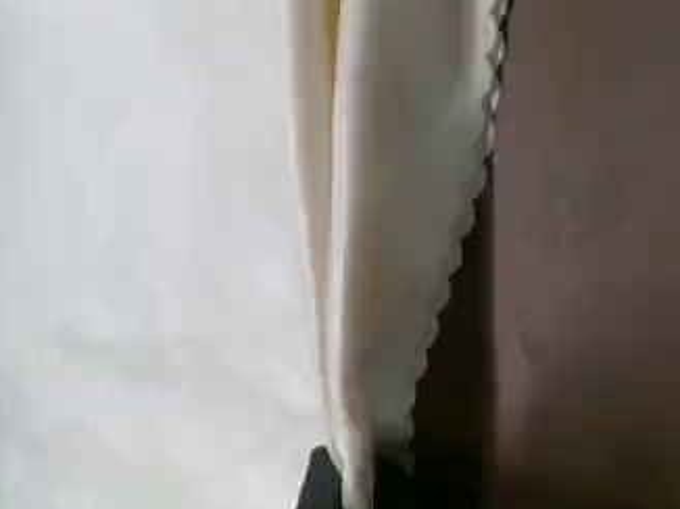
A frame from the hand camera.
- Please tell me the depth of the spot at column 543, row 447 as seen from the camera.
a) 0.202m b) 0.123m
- b) 0.123m
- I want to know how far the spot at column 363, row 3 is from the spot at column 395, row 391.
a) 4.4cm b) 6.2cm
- b) 6.2cm
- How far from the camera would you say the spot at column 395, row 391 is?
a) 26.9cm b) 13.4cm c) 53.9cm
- b) 13.4cm
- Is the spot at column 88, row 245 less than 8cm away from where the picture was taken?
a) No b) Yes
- a) No
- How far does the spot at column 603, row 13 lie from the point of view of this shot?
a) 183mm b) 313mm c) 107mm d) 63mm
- c) 107mm
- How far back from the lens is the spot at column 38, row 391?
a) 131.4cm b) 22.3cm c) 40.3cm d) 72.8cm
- b) 22.3cm
